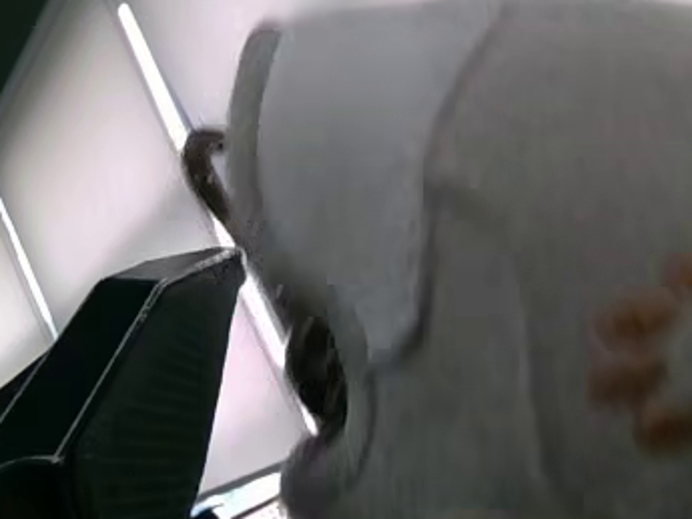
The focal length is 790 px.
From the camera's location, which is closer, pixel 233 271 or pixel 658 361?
pixel 658 361

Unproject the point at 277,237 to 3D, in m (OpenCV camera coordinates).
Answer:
(-0.006, -0.002, 0.073)

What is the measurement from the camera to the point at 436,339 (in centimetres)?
6.4

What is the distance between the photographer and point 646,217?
62mm

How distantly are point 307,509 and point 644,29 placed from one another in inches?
2.18

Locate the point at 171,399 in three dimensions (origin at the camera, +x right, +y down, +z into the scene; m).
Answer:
(-0.018, 0.014, 0.085)

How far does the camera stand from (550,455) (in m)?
0.06

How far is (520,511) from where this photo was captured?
0.06m

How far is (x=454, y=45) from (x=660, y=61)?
19 mm

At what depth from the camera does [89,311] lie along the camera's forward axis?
81 millimetres

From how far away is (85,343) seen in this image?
7.7cm

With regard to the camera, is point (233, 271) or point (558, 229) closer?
point (558, 229)

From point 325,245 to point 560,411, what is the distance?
0.081ft

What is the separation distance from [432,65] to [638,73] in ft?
0.06

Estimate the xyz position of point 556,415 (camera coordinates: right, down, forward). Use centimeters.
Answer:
(1.7, 1.2, 6.1)

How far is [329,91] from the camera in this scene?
7.3cm

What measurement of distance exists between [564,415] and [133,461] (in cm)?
4.1

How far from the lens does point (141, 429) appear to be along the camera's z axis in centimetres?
7.8

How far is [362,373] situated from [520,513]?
1.7 cm

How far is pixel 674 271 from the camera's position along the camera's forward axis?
0.199 feet

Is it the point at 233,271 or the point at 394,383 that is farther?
the point at 233,271
